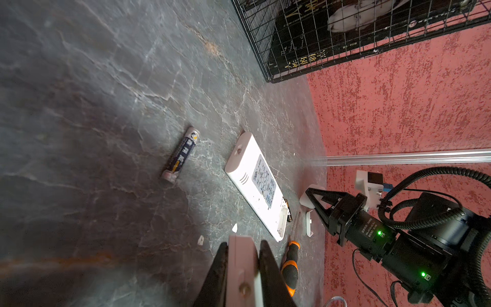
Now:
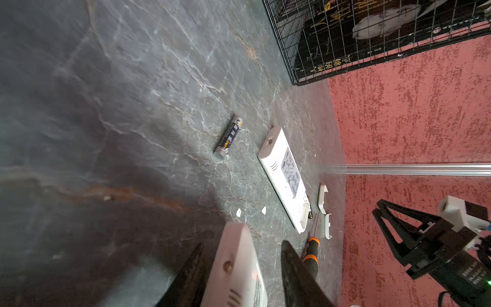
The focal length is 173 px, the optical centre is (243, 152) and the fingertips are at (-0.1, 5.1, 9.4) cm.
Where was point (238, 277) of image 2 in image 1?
out of view
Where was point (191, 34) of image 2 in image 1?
[115, 27]
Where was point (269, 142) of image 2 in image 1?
[238, 152]
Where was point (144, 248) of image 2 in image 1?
out of view
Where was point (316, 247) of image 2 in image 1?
[296, 251]
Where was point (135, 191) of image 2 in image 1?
[21, 260]
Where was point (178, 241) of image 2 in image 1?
[107, 303]
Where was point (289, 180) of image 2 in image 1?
[262, 191]
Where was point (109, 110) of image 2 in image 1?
out of view
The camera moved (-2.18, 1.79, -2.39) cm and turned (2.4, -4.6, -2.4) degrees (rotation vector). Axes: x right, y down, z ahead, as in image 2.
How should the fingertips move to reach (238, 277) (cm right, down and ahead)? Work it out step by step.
Match in image 1: out of view, so can't triangulate
Depth ≈ 8.2 cm
Right of the camera ≈ -0.2 cm
Down from the camera ≈ 5.6 cm
Offset = (right, down, depth) - fingertips = (-0.2, 5.6, 8.2) - (-0.1, 5.1, 9.4) = (-0.1, 0.5, -1.2) cm
Between the fingers? yes
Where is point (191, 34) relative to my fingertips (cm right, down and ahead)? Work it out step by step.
Match in image 1: (115, 27)
Lens distortion: small
With the camera's turn undone = (115, 27) rotated by (-2.4, 4.6, 2.4) degrees = (143, 39)
Shift in x = 143 - 191 = -48 px
Pixels from centre = 143 - 243 = -100 px
Depth = (focal length × move right - pixels from centre × move ahead) / shift = (173 × (-2.18) - (-100) × (-2.39)) / (-48) = (-377.14 - 239) / (-48) = -616.14 / (-48) = 12.8 cm
Right of the camera ≈ -3.9 cm
Down from the camera ≈ -8.1 cm
Offset = (right, down, depth) - fingertips = (-3.9, -8.1, 12.8) - (-0.1, 5.1, 9.4) = (-3.8, -13.2, 3.4) cm
Between the fingers? no
